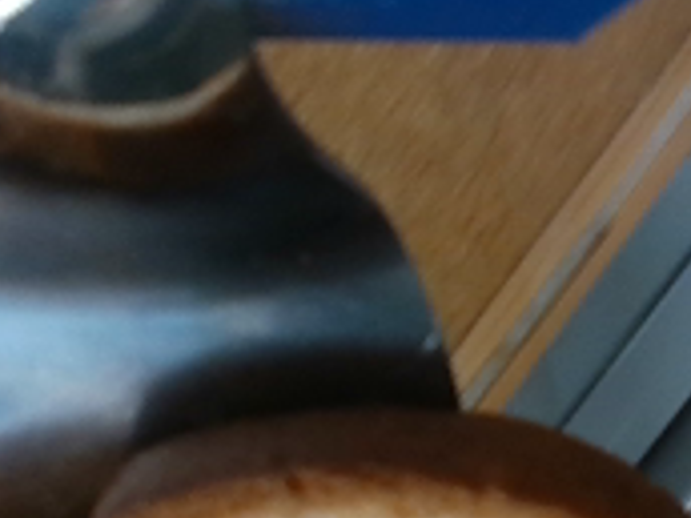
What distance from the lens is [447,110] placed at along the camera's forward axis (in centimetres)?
24.1

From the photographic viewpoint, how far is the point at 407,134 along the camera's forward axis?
0.792 feet

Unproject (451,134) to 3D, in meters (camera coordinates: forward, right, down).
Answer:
(0.242, 0.021, -0.025)

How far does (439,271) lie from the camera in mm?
251

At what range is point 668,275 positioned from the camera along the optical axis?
0.602 feet

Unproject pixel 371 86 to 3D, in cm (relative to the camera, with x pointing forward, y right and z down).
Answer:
(23.7, 0.5, -3.3)

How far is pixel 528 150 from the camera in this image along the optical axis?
9.65 inches

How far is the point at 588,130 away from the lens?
0.244 m

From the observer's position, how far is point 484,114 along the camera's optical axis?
242 mm

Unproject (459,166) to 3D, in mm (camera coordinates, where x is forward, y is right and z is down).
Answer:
(245, 23, -18)

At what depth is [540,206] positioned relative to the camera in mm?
249

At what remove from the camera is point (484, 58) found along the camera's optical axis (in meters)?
0.236
